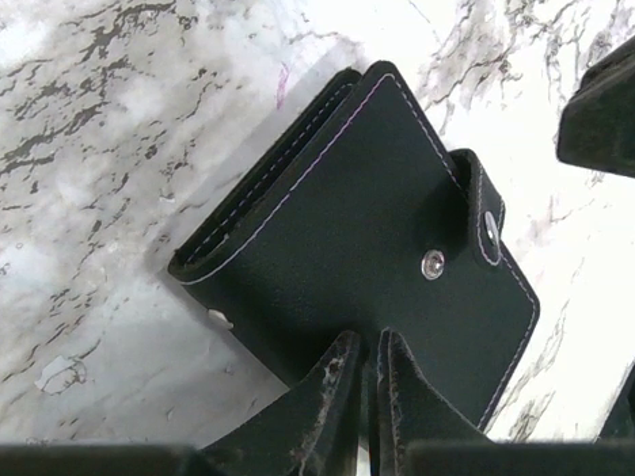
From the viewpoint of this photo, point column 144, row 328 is 134 mm away.
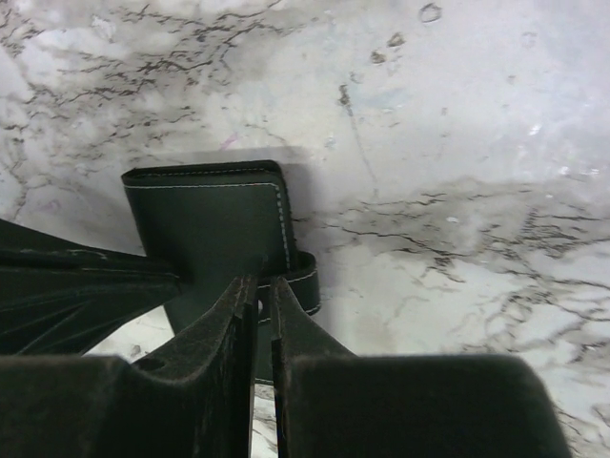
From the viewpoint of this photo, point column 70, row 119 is 181 mm away.
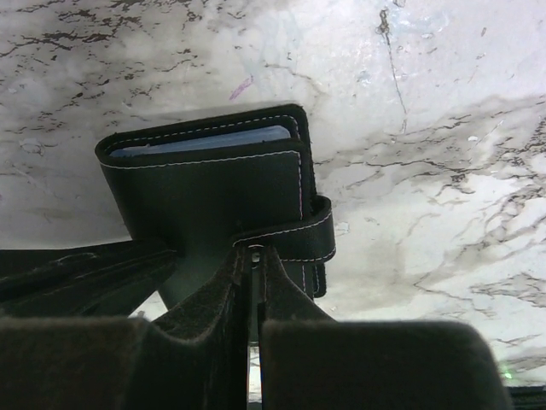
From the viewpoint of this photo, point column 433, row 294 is 199 mm away.
